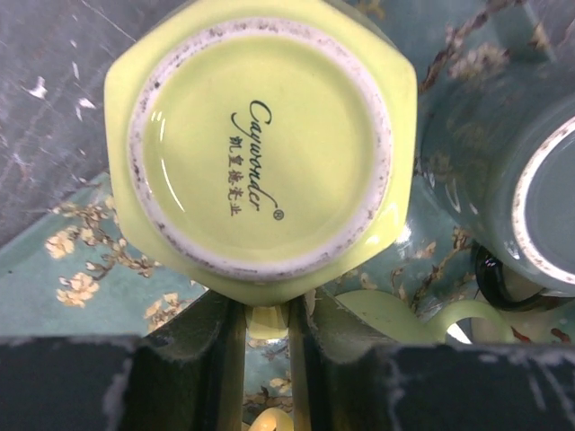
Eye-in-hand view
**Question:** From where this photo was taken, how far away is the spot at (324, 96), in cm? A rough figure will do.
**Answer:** Approximately 7 cm.

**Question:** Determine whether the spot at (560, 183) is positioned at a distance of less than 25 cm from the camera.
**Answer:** Yes

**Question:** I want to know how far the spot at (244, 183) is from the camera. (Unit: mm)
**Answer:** It's 72 mm away.

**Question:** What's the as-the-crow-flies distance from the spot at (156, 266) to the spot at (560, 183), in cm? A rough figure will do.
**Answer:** About 20 cm, straight-line.

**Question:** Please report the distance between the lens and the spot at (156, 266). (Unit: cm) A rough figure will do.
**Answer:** Roughly 23 cm.

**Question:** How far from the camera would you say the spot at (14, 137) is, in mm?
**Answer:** Close to 205 mm.

